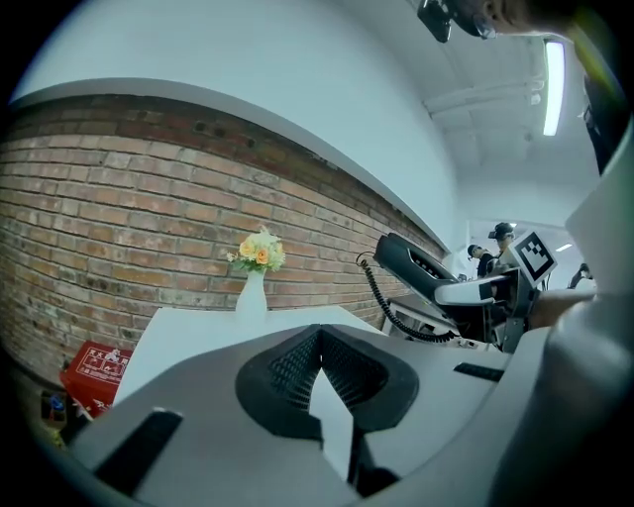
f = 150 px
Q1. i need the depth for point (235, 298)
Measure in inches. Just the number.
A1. 19.4

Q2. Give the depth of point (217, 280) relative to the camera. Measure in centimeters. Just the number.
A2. 45.1

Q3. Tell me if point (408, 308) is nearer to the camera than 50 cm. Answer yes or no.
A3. No

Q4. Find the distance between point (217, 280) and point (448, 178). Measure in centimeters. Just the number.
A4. 258.4

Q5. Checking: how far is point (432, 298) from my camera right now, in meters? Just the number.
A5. 0.173

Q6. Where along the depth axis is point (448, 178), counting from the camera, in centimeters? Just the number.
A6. 150.7

